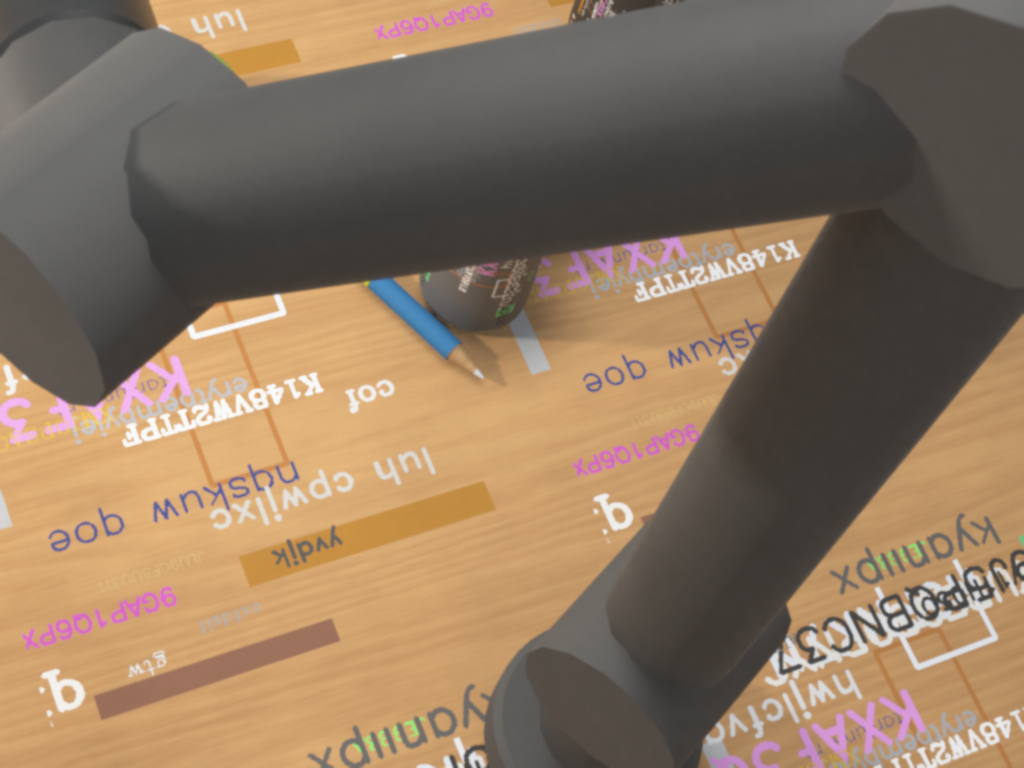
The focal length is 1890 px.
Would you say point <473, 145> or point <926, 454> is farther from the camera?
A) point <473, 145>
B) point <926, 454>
B) point <926, 454>
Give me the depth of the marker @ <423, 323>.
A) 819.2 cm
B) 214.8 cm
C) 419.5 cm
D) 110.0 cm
D) 110.0 cm
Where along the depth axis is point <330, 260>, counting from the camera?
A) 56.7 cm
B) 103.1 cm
A) 56.7 cm
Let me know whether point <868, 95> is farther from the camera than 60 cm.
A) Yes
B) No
B) No
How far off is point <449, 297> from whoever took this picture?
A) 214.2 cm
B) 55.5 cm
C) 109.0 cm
C) 109.0 cm
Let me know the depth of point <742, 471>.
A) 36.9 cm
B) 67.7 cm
B) 67.7 cm
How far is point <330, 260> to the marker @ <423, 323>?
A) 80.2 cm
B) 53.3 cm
B) 53.3 cm
